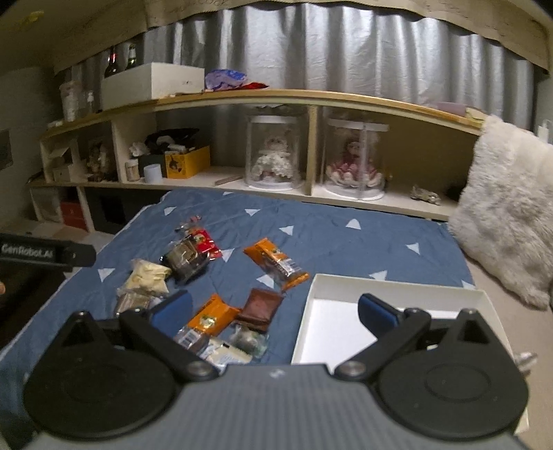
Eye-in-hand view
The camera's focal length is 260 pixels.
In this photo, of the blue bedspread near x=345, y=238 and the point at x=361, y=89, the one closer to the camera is the blue bedspread near x=345, y=238.
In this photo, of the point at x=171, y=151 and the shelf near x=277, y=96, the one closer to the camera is the shelf near x=277, y=96.
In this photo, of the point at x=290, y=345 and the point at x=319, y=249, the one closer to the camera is the point at x=290, y=345.
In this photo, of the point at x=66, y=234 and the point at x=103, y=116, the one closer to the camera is the point at x=103, y=116.
